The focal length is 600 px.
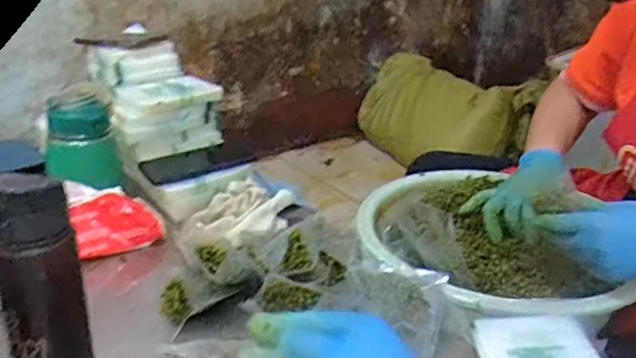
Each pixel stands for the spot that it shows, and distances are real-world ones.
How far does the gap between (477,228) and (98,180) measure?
551 millimetres

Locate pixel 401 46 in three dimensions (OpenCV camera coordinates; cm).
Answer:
(35.7, -56.5, 256.0)

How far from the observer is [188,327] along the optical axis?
63.0cm

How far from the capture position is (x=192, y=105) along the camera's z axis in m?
0.927

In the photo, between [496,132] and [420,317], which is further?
[496,132]

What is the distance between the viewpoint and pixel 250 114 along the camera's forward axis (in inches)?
83.20

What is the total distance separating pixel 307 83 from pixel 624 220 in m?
1.602

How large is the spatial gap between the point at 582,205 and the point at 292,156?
1.446 meters

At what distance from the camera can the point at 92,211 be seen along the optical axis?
767mm

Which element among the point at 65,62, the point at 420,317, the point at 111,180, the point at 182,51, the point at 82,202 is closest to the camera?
the point at 420,317

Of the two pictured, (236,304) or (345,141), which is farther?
(345,141)

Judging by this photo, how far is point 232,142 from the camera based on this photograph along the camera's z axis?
213.3 cm

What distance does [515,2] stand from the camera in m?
1.882

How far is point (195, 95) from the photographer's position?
92.0 cm

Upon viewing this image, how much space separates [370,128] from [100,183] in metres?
1.678

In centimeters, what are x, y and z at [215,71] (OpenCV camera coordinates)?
(-34.1, -35.8, 200.5)

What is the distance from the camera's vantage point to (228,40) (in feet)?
6.373

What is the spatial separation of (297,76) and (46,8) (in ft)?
2.720

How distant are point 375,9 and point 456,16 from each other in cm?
30.4

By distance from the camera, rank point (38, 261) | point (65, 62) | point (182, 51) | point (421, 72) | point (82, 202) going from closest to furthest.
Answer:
point (38, 261) → point (82, 202) → point (65, 62) → point (182, 51) → point (421, 72)

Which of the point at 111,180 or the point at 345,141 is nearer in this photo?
the point at 111,180

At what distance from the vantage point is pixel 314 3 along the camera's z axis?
1.917 m

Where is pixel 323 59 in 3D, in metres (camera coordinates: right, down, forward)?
(0.020, -0.418, 2.100)
